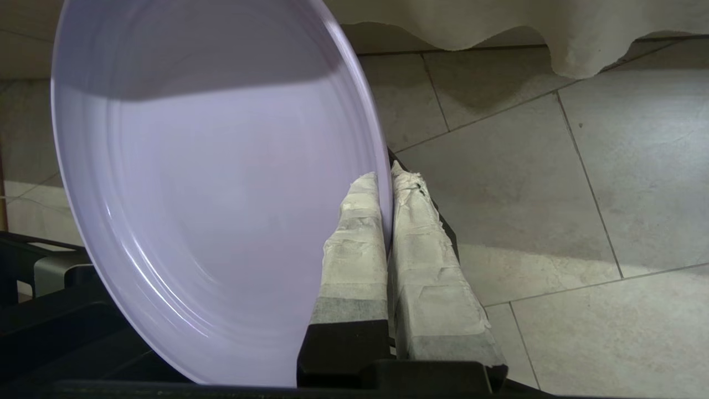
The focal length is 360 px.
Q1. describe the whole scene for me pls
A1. The gripper's tape-wrapped fingers are closed on the rim of a shiny lilac plate. Something black with slots sits at the lower left, and a pale tiled floor is behind it all. White fabric with a wavy edge hangs at the top, and shadows fall across the plate and tiles.

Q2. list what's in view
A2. A lilac plate, two gripper fingers wrapped in whitish tape, a black rack or frame, pale floor tiles and some hanging white fabric.

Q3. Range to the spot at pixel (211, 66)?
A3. around 17.2 centimetres

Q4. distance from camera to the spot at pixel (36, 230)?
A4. around 123.3 centimetres

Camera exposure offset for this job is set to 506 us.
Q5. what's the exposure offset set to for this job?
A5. 506 us

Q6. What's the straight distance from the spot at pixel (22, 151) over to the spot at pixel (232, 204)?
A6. around 148.6 centimetres

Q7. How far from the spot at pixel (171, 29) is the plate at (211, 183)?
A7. around 7.7 centimetres

